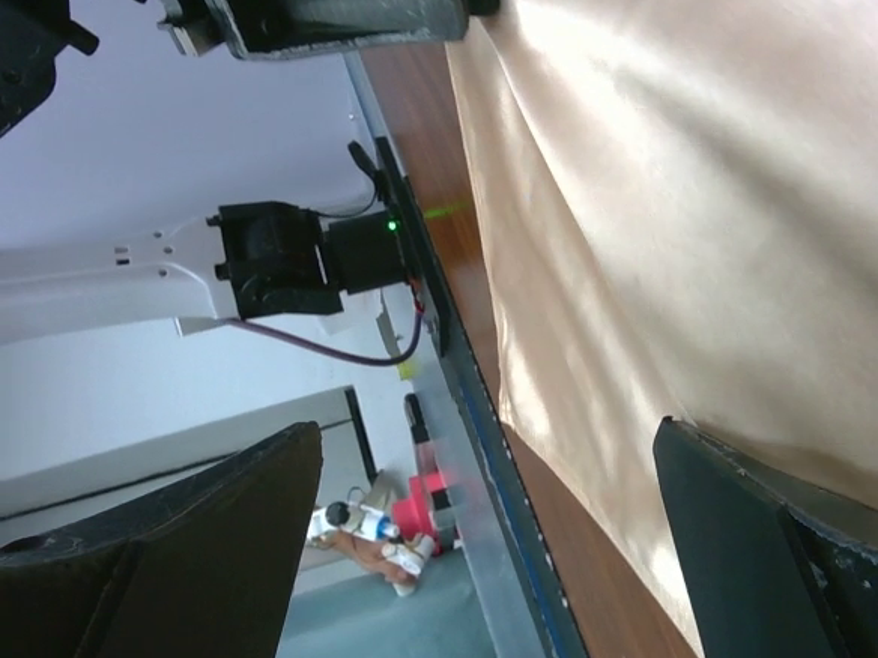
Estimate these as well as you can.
end effector to the cloth located at (716, 175) axial	0.013 meters
the cloth located at (716, 175) side-to-side offset	right 0.042 meters
